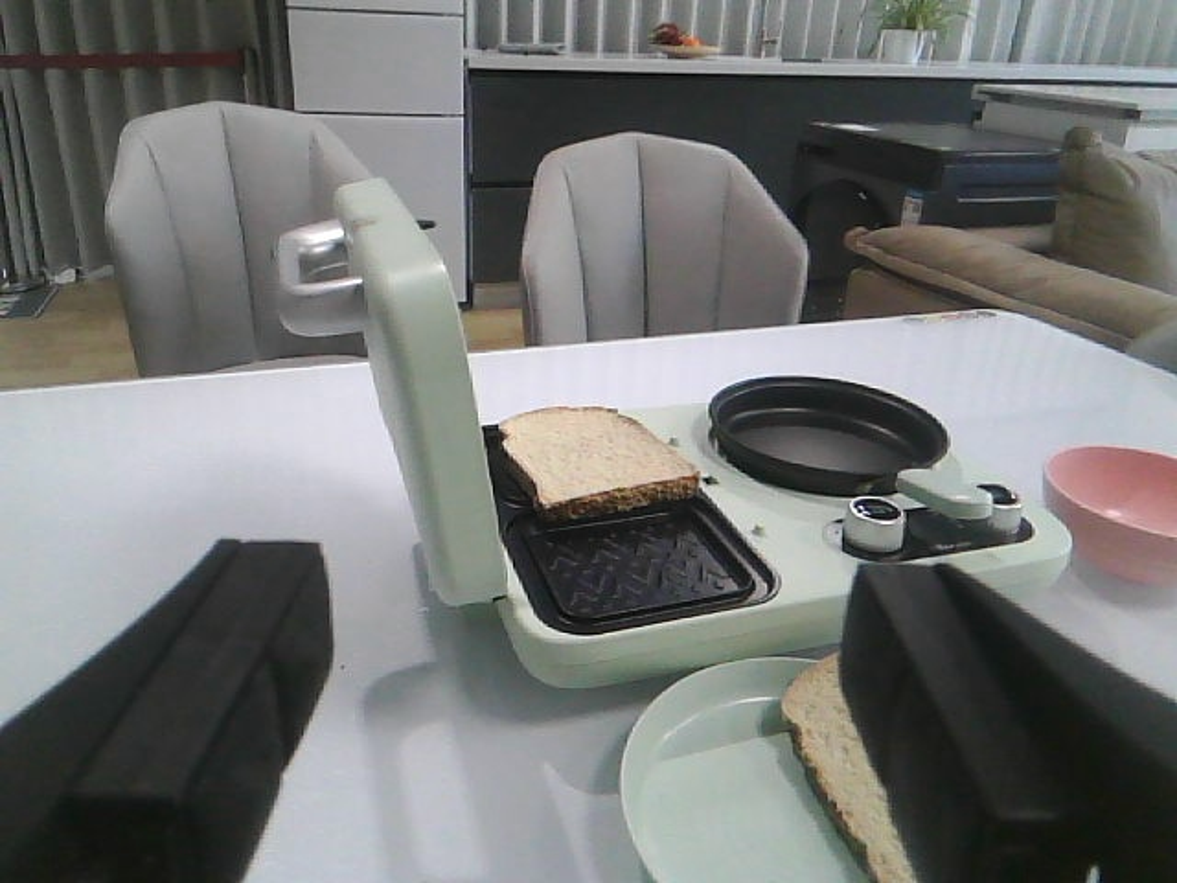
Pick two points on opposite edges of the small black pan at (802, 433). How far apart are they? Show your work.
Actual size ≈ 15.7 cm
Edges: (712, 422), (945, 451)
Size in the image = sqrt((945 - 712)^2 + (451 - 422)^2) = 235 px
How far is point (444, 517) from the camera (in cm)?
37.9
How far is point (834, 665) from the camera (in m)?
0.475
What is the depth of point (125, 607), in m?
0.540
